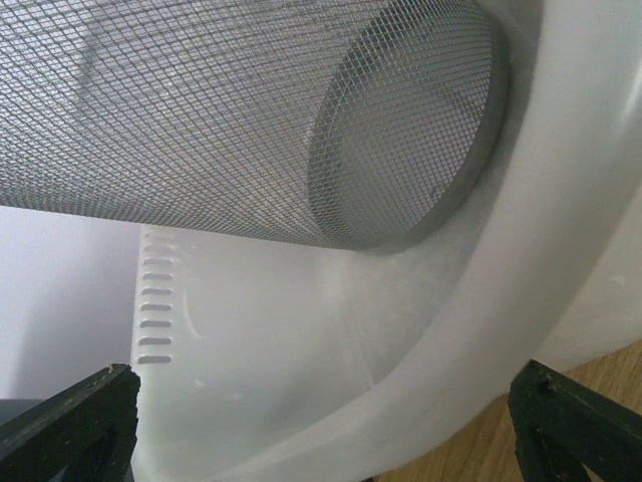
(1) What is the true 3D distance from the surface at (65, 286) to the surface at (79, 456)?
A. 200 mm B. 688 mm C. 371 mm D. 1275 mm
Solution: C
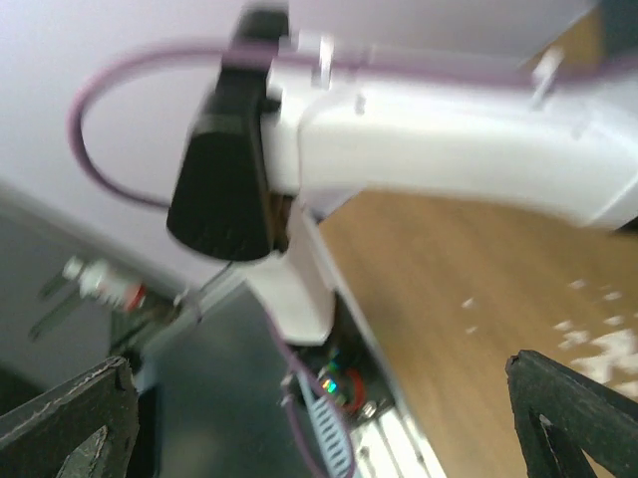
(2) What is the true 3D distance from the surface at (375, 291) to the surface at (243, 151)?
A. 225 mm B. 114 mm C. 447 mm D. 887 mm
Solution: C
